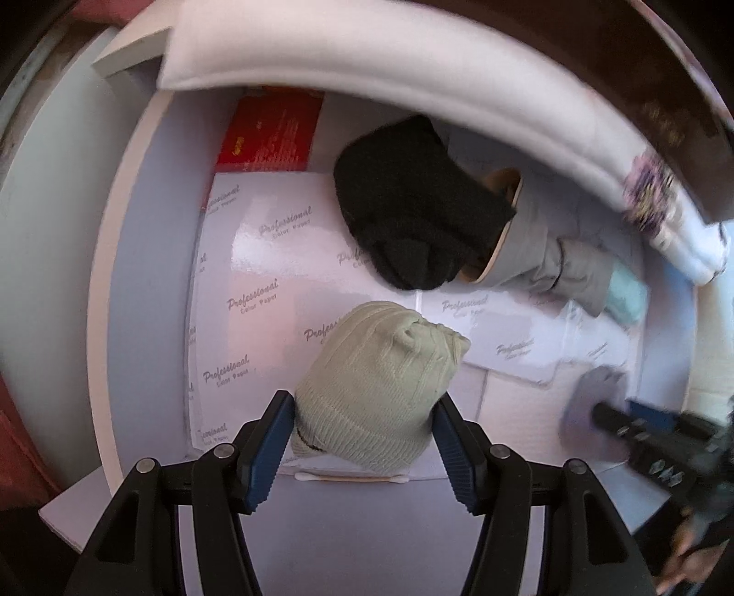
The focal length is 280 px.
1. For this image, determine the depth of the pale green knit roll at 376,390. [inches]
4.2 inches
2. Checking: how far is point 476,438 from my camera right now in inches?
3.2 inches
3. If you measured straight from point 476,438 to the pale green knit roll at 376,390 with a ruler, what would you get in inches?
1.7 inches
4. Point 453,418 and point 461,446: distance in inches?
0.6 inches
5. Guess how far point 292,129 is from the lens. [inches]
7.0 inches
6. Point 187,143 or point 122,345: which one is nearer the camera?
point 122,345
